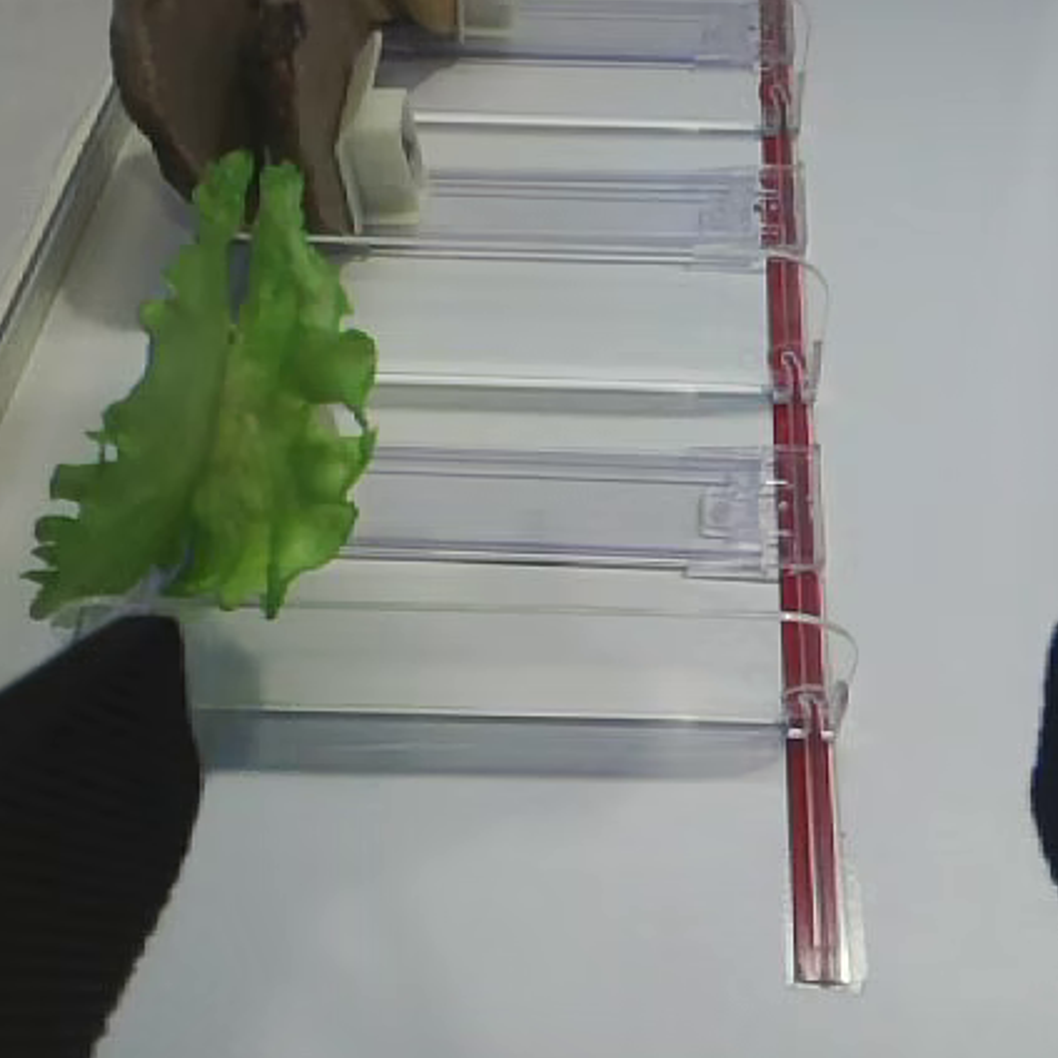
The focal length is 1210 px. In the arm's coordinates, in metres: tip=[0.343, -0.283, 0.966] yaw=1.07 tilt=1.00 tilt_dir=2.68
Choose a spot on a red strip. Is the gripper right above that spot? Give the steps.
Red strip: pixel (809, 757)
Spot straight below the gripper: (665, 1008)
Offset right in the image ≈ 0.036 m
Offset up in the image ≈ 0.056 m
Image right, in the arm's axes = (cos(yaw), sin(yaw)) = (cos(1.07), sin(1.07)) = (0.480, 0.877)
Image up, in the arm's axes = (-sin(yaw), cos(yaw)) = (-0.877, 0.480)
Move = offset right · image right + offset up · image up = 0.036 · (0.480, 0.877) + 0.056 · (-0.877, 0.480) = (-0.032, 0.058) m
New position = tip + move = (0.343, -0.283) + (-0.032, 0.058) = (0.311, -0.225) m
Length of the move = √((-0.032)² + 0.058²) = 0.066 m
Lined up (within 0.02 m)? 0.066 ≥ 0.02, so no
